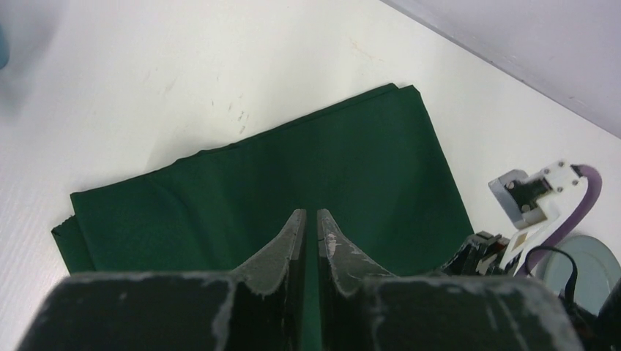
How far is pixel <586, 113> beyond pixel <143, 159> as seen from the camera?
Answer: 279 mm
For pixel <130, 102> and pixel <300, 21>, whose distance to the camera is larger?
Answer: pixel <300, 21>
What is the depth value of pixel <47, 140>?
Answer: 293 mm
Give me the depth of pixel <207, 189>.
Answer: 338 mm
